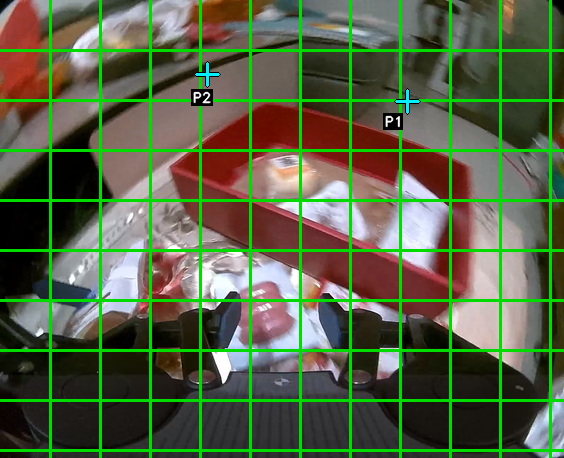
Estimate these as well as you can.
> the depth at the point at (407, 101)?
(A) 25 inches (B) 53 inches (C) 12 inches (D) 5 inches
B
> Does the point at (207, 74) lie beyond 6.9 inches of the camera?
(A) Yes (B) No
A
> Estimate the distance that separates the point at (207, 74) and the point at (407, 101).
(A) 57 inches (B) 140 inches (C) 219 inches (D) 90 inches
A
